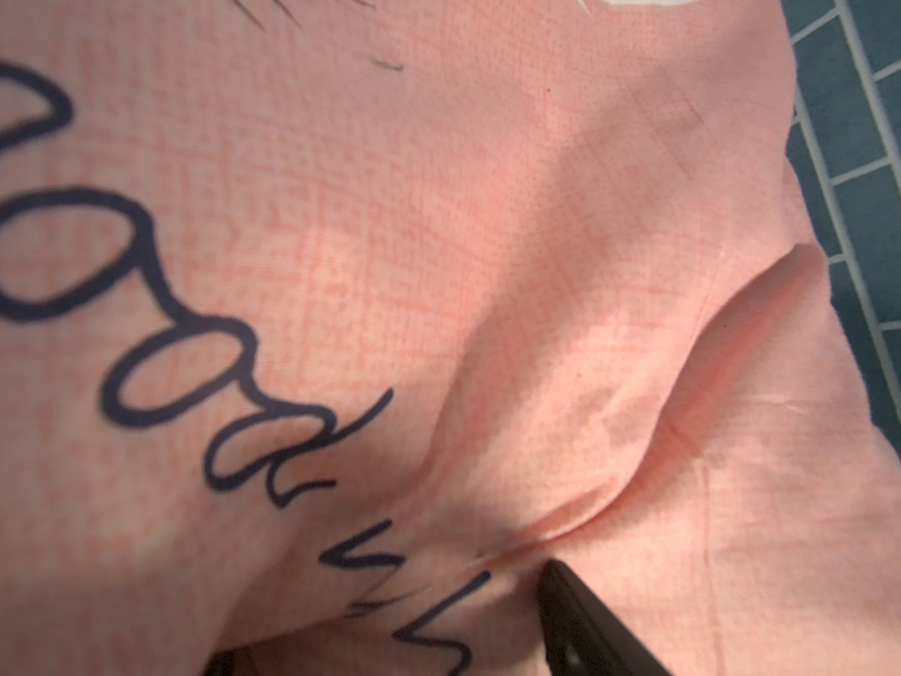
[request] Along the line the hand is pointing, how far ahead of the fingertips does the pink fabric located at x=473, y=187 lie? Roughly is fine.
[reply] 2cm
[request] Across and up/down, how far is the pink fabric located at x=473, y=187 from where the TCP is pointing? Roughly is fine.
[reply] right by 2cm / up by 7cm
